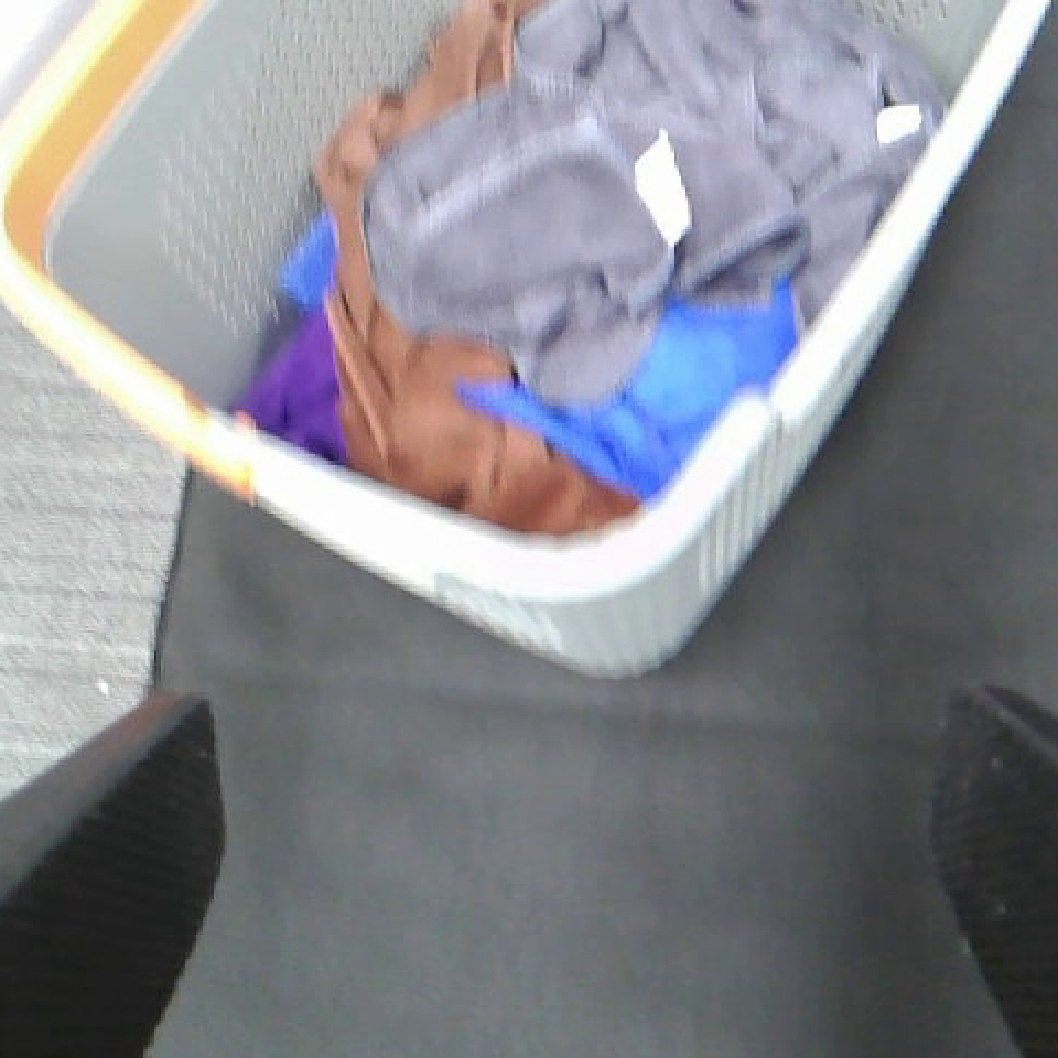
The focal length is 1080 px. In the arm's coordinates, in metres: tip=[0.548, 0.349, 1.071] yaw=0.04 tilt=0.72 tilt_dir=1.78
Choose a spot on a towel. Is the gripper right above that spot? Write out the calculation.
Towel: at (534, 221)
Spot straight below the gripper: (678, 844)
Error right in the picture ~ -0.043 m
Error up in the picture ~ 0.215 m
Picture right, in the arm's axes = (cos(yaw), sin(yaw)) = (cos(0.04), sin(0.04)) = (0.999, 0.040)
Picture up, in the arm's axes = (-sin(yaw), cos(yaw)) = (-0.040, 0.999)
Move = error right * picture right + error up * picture up = -0.043 * (0.999, 0.040) + 0.215 * (-0.040, 0.999) = (-0.052, 0.213) m
Goal = tip + move = (0.548, 0.349) + (-0.052, 0.213) = (0.496, 0.562) m
Length of the move = sqrt((-0.052)**2 + 0.213**2) = 0.219 m
Lined up (within 0.02 m)? 0.219 >= 0.02, so no
